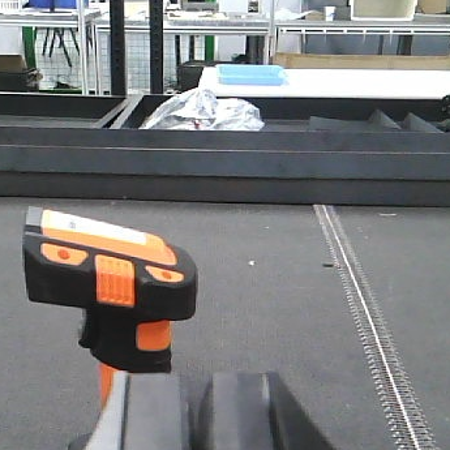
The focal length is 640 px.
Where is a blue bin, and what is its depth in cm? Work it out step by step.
Pixel: (231, 73)
Edge pixels: (218, 73), (285, 76)
Size in the image = sqrt((285 - 218)^2 + (76 - 73)^2) = 67 px
Actual size: about 24.1 cm
Depth = focal length * actual size / size in the image = 640 * 24.1 / 67 = 230.2 cm
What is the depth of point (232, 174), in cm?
93.0
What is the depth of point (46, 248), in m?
0.343
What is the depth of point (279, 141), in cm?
117.0
